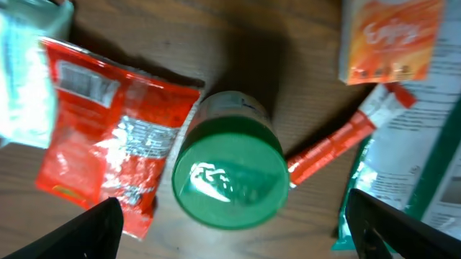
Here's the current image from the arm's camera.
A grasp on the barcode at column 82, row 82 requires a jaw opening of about 2 centimeters.
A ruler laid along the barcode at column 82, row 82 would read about 4 centimeters.
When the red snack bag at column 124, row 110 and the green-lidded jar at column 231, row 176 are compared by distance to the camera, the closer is the green-lidded jar.
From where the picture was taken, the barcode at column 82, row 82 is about 17 centimeters away.
